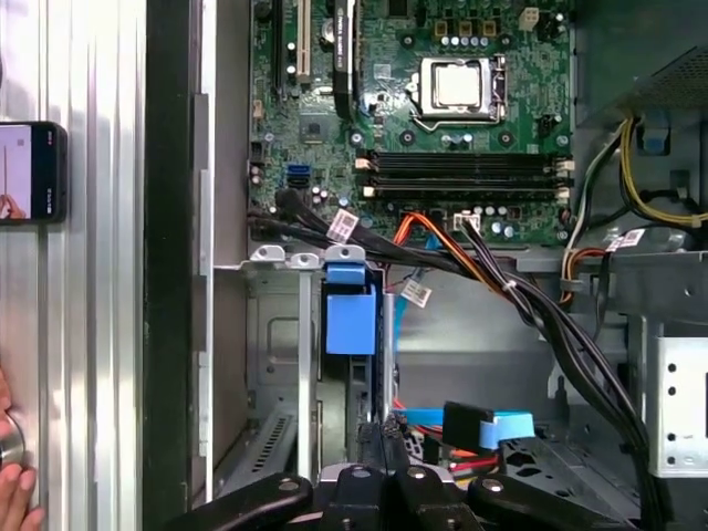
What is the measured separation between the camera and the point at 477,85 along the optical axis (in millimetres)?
328

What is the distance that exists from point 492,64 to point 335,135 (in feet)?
0.43

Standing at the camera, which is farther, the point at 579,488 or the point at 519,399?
the point at 519,399

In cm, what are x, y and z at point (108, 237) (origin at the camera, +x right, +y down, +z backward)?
(-19.8, -2.7, -35.0)

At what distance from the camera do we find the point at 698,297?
20.6 cm

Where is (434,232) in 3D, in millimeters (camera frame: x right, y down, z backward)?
(53, -25, -288)

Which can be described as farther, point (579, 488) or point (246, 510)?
point (579, 488)

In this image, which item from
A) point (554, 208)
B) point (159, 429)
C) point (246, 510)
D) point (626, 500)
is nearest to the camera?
point (246, 510)

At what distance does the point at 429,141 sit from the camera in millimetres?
332

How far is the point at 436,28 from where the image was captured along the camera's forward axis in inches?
12.84

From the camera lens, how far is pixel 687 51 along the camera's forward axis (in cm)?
22.5

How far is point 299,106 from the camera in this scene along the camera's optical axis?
33.2 cm

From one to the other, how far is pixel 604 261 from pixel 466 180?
109 millimetres

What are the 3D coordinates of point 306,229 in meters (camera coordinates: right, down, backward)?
(-0.029, -0.026, -0.275)

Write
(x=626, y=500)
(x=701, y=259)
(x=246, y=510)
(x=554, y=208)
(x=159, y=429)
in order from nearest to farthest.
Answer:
(x=246, y=510), (x=159, y=429), (x=701, y=259), (x=626, y=500), (x=554, y=208)

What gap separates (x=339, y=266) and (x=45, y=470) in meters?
0.33

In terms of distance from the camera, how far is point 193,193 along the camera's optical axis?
178 mm

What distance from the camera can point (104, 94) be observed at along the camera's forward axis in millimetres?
351

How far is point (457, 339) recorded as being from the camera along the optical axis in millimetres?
348

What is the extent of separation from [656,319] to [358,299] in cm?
16.8

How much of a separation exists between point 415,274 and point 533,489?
0.19 meters

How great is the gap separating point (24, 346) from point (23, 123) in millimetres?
177
